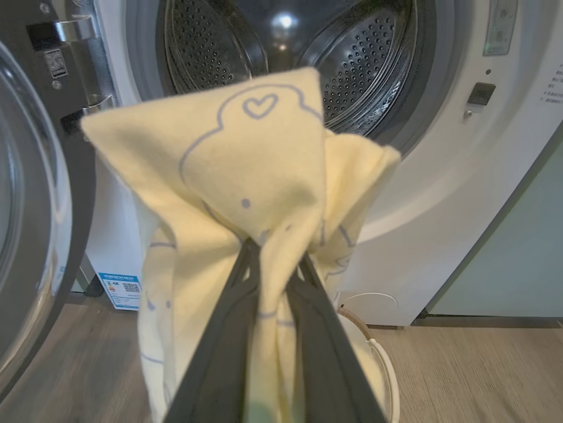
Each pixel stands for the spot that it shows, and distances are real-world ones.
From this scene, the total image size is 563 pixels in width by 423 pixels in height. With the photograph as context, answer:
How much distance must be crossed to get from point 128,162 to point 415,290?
52.6 centimetres

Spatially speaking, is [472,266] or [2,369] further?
[472,266]

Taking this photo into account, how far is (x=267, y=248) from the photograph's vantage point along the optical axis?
0.082 metres

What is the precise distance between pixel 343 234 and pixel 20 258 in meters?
0.264

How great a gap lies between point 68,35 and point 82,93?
5.0 centimetres

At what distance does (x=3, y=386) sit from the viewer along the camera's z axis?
0.182 m

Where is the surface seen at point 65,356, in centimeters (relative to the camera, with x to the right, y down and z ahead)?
(-40.0, 26.8, 50.7)

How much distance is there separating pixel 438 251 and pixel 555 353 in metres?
0.477

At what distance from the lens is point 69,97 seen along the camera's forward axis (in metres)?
0.249

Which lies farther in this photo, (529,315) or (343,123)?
(529,315)

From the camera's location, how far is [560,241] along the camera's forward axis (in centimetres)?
42.7

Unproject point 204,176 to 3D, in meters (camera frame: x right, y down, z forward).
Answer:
(-0.023, -0.010, 0.084)

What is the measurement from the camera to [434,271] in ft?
1.544

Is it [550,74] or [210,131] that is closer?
[210,131]

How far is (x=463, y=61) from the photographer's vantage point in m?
0.282

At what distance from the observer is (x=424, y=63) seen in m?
0.290

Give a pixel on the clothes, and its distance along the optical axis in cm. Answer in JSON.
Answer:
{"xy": [253, 176], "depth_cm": 8.0}

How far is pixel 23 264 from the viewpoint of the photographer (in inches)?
8.52
